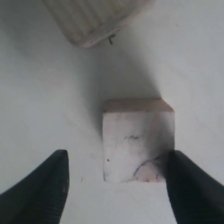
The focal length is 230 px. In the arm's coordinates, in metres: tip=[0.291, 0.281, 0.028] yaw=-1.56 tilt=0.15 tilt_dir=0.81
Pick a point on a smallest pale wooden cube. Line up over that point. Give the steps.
Smallest pale wooden cube: at (138, 140)
Spot straight below the gripper: (116, 162)
Gap right in the picture ~ 0.011 m
Gap up in the picture ~ 0.013 m
Picture right, in the arm's axes = (cos(yaw), sin(yaw)) = (cos(-1.56), sin(-1.56)) = (0.011, -1.000)
Picture up, in the arm's axes = (-sin(yaw), cos(yaw)) = (1.000, 0.011)
Move = gap right * picture right + gap up * picture up = 0.011 * (0.011, -1.000) + 0.013 * (1.000, 0.011) = (0.013, -0.011) m
Target = tip + move = (0.291, 0.281) + (0.013, -0.011) = (0.304, 0.270) m
Distance to move = sqrt(0.013**2 + (-0.011)**2) = 0.017 m
Lined up to begin with (within 0.02 m)? 0.017 < 0.02, so yes
